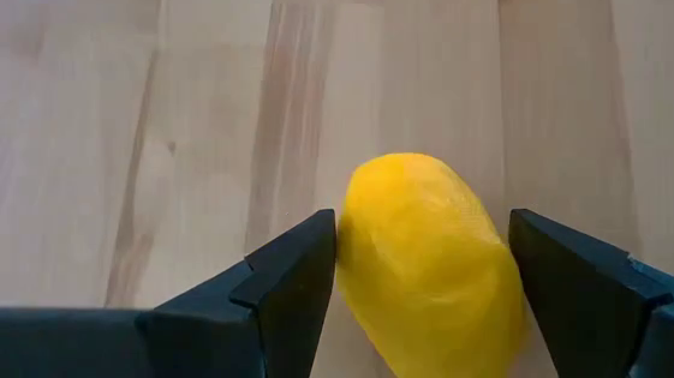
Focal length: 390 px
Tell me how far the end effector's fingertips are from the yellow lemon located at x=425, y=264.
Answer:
My estimate: 0.018 m.
